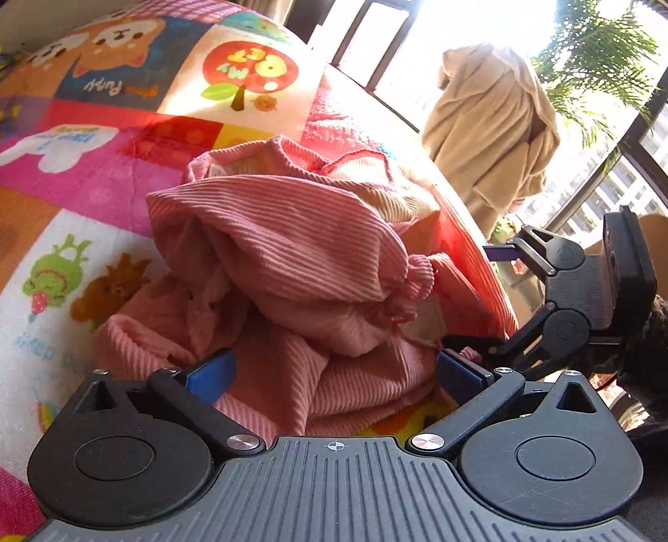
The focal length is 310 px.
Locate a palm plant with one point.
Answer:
(598, 61)

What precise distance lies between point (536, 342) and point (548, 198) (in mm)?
1939

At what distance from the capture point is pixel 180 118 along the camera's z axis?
317 mm

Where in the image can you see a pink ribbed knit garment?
[291, 266]

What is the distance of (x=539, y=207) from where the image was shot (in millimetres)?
1700

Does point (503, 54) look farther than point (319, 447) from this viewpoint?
Yes

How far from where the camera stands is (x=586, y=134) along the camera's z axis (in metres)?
1.228

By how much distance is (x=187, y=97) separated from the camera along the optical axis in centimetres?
32.2

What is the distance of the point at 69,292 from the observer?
15.5 centimetres

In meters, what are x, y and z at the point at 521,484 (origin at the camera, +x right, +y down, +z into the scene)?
(0.035, 0.040, 0.041)

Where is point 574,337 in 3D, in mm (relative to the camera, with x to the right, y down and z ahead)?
(185, 51, 186)

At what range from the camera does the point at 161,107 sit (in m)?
0.314

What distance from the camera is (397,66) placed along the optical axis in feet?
7.592

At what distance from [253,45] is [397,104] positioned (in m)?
2.473

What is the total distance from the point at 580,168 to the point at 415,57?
1632mm

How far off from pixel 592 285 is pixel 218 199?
29.2 cm

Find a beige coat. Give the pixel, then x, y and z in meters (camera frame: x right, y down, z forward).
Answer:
[494, 123], at (0.480, -0.445, 0.780)

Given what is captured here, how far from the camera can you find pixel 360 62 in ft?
8.477

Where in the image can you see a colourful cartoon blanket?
[103,136]

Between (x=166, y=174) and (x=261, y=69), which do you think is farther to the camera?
(x=261, y=69)

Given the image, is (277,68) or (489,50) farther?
(489,50)
